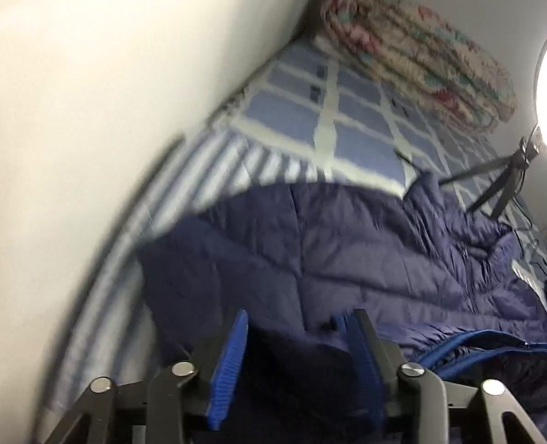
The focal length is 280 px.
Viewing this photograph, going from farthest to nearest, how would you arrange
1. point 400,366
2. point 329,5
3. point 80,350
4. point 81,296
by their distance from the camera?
point 329,5 > point 81,296 > point 80,350 > point 400,366

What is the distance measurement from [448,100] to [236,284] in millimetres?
952

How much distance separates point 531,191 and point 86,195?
84.11 inches

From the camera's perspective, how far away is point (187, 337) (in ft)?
0.505

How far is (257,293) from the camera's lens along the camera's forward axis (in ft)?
0.621

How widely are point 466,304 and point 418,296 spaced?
86mm

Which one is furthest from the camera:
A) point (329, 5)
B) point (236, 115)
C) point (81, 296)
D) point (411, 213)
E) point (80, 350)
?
point (329, 5)

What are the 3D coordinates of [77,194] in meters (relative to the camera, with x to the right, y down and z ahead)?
(-0.113, -0.018, 0.136)

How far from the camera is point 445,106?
0.783 meters

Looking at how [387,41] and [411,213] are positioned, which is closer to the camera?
[411,213]

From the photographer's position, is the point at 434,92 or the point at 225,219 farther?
the point at 434,92

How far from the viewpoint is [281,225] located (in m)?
0.234

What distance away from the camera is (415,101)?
803 mm

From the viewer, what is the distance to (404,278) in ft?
0.801

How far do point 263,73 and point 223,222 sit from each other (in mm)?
400

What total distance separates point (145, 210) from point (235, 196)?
0.076m

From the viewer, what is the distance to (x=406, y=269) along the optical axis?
253 millimetres

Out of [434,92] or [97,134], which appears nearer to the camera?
[97,134]

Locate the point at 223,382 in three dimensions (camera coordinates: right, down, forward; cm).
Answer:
(-1.5, 4.5, 7.0)

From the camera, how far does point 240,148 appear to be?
291 mm

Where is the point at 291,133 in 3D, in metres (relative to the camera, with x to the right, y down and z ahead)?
(0.024, -0.126, 0.390)

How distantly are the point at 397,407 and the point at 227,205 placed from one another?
0.198 m

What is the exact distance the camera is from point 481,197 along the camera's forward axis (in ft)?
1.374
